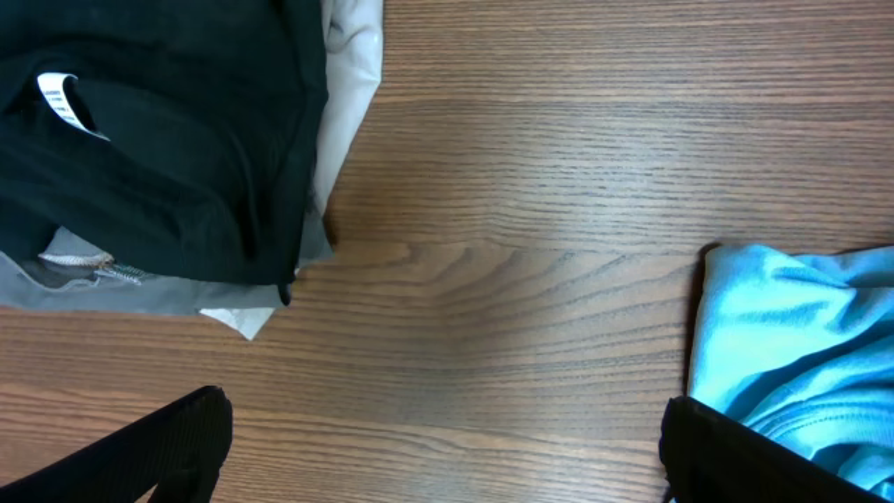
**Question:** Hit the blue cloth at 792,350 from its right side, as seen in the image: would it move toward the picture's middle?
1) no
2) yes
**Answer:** 2

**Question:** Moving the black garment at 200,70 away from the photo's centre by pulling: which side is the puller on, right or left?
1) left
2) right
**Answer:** 1

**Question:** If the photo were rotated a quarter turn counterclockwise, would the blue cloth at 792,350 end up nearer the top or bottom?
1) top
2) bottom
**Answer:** 1

